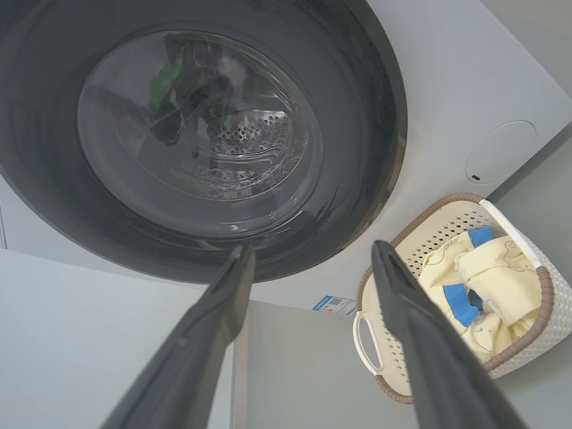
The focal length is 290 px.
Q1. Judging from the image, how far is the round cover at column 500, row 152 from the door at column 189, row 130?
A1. 44.4 cm

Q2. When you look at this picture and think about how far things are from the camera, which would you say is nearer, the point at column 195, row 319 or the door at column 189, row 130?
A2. the point at column 195, row 319

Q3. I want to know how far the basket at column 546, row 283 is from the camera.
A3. 26.4 cm

